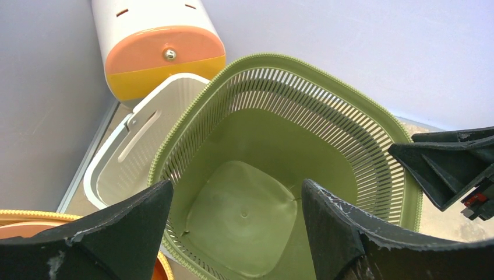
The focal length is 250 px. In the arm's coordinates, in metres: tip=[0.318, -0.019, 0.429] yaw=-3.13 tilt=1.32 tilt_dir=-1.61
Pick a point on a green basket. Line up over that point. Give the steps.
Green basket: pixel (278, 126)
Going straight down, the gripper lands at: (205, 243)
Error right in the picture ≈ 0.093 m
Error up in the picture ≈ 0.160 m
Picture right, in the arm's axes = (cos(yaw), sin(yaw)) = (cos(-3.13), sin(-3.13)) = (-1.000, -0.012)
Picture up, in the arm's axes = (-sin(yaw), cos(yaw)) = (0.012, -1.000)
Move = error right × picture right + error up × picture up = 0.093 × (-1.000, -0.012) + 0.160 × (0.012, -1.000) = (-0.091, -0.161) m
Goal = tip + move = (0.318, -0.019) + (-0.091, -0.161) = (0.227, -0.180) m
Distance to move = √((-0.091)² + (-0.161)²) = 0.185 m
Lined up before moving (within 0.02 m)? 0.185 ≥ 0.02, so no
